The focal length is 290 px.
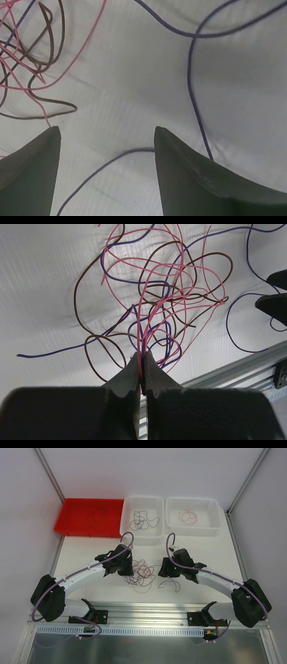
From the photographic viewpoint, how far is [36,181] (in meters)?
0.099

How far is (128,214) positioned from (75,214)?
0.051 meters

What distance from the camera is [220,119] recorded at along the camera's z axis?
0.175m

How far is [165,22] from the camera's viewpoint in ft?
0.563

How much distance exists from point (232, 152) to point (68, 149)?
12.0 centimetres

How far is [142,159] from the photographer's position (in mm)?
202

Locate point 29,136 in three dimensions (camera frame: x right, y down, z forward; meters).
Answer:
(-0.096, 0.024, 0.237)

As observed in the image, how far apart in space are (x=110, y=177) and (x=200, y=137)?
0.076m

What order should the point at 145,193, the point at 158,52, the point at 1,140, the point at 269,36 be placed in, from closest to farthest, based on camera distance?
the point at 269,36
the point at 158,52
the point at 145,193
the point at 1,140

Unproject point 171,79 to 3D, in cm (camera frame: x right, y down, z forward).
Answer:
(1.6, -1.7, 17.9)

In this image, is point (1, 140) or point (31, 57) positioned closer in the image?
point (31, 57)

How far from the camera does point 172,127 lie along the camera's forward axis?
187mm

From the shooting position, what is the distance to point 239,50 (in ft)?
0.531

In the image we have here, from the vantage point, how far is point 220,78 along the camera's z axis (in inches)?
6.66

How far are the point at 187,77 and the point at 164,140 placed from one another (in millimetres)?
58

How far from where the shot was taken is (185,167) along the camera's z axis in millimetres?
96

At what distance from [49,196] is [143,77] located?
0.095 meters

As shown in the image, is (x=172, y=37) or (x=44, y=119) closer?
(x=172, y=37)

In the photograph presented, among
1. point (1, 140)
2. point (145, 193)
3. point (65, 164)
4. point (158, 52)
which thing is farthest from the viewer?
point (1, 140)

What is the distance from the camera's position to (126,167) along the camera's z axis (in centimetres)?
20.9

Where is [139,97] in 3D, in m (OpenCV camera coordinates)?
(-0.003, -0.007, 0.190)

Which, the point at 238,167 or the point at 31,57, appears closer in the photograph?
the point at 238,167

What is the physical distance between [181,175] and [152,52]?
3.84 inches
